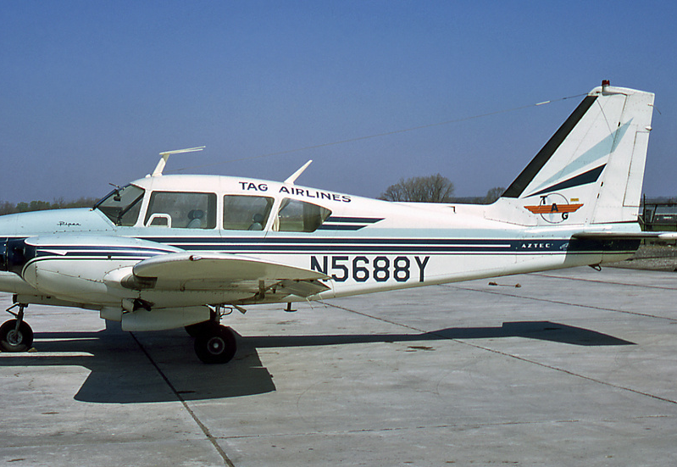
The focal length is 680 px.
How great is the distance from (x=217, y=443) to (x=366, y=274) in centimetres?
442

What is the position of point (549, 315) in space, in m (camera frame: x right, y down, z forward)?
(4.02, 1.56, 13.26)

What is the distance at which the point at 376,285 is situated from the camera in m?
9.68

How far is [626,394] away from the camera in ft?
24.1

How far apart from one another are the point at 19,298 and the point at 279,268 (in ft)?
13.0

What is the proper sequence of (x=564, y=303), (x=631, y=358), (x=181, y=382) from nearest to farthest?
(x=181, y=382) → (x=631, y=358) → (x=564, y=303)

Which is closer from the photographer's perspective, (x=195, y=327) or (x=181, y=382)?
(x=181, y=382)

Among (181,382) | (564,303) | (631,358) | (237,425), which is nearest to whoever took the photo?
(237,425)

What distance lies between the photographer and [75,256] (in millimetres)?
8100

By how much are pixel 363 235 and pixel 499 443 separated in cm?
442

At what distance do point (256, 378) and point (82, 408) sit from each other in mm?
2107

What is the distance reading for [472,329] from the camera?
11695 millimetres

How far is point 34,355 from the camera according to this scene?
30.0ft

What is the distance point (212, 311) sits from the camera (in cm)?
872

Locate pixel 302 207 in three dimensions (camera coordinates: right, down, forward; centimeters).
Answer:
(-50, -37, 946)

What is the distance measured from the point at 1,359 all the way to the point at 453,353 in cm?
607

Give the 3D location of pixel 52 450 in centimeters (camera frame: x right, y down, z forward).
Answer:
(-225, 171, 533)

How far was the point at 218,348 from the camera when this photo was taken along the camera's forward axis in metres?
8.65

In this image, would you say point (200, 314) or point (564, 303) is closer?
point (200, 314)

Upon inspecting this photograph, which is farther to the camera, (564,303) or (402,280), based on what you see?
(564,303)

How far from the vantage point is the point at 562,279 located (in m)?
21.2

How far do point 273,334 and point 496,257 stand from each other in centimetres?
376

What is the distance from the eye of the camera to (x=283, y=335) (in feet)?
36.3
